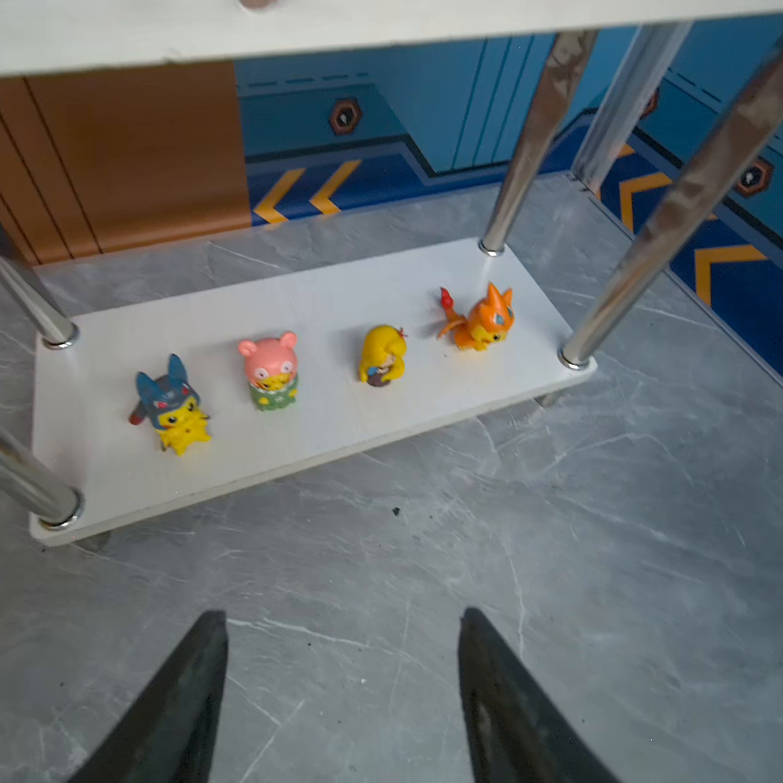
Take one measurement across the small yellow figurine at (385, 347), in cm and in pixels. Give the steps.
True size ~ 5.5 cm
Opposite edges: (379, 386), (389, 325)
Size in the image = sqrt((389 - 379)**2 + (386 - 325)**2) = 62 px
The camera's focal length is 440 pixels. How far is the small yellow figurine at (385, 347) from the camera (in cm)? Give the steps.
Distance from the camera = focal length * true size / size in the image = 440 * 5.5 / 62 = 39.0 cm
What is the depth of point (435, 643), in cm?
34.9
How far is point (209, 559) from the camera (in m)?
0.371
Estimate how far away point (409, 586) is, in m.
0.370
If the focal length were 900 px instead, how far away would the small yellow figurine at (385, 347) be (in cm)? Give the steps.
Distance from the camera = focal length * true size / size in the image = 900 * 5.5 / 62 = 79.8 cm
